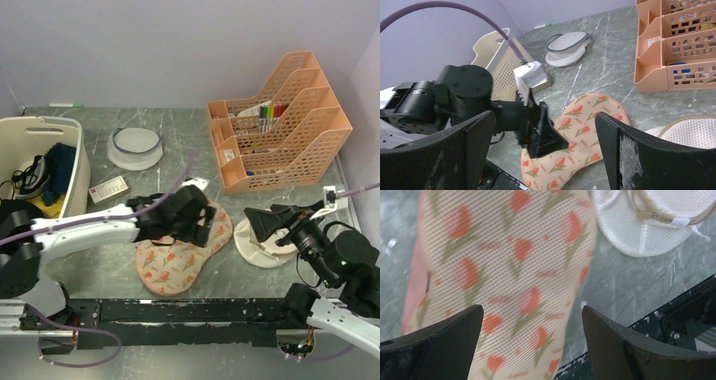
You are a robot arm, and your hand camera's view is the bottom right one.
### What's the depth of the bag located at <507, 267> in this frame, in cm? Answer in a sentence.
The bag located at <507, 267> lies at roughly 19.0 centimeters from the camera.

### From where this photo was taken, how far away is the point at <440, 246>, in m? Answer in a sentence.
The point at <440, 246> sits 0.164 meters from the camera.

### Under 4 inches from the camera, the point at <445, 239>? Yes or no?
No.

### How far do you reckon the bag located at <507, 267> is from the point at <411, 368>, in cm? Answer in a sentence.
distance from the bag located at <507, 267> to the point at <411, 368> is roughly 13.3 centimeters

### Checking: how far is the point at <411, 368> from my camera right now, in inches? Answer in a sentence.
From the viewpoint of this photo, the point at <411, 368> is 2.6 inches away.

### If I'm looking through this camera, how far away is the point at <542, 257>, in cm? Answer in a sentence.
The camera sees the point at <542, 257> at a depth of 19.6 centimeters.

